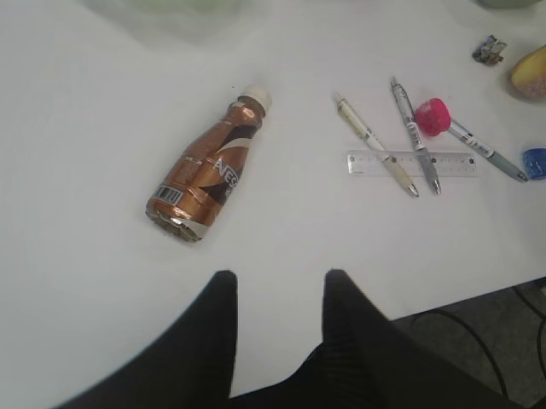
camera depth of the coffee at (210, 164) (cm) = 36.7
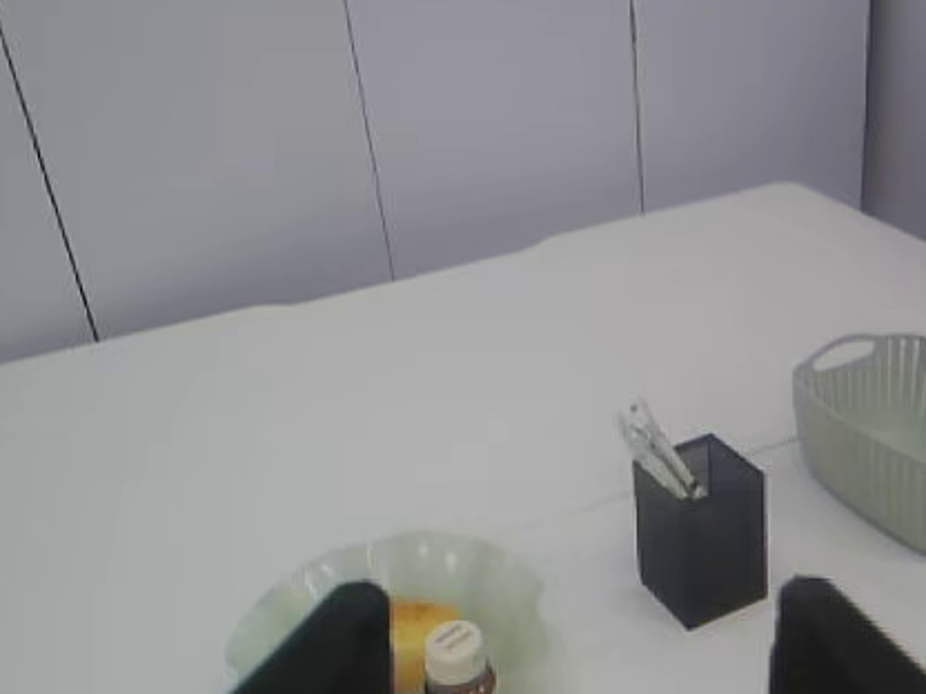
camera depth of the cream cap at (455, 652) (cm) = 54.3
